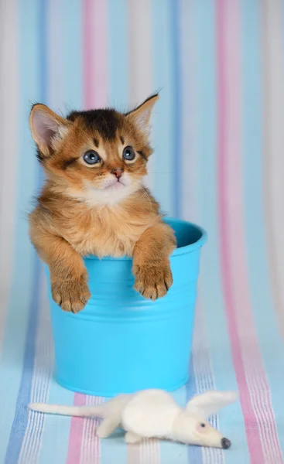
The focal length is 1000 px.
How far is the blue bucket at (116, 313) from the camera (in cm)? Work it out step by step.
Opposite edges: (167, 218), (167, 390)
Actual size ~ 14.4 cm
Size in the image = 390 - 218 = 172 px
Distance from the camera = focal length * actual size / size in the image = 1000 * 14.4 / 172 = 83.7 cm
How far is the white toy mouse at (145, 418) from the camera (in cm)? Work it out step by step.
Opposite edges: (29, 404), (212, 414)
Actual size ~ 13.5 cm
Size in the image = sqrt((212 - 29)**2 + (414 - 404)**2) = 183 px
Distance from the camera = focal length * actual size / size in the image = 1000 * 13.5 / 183 = 73.8 cm
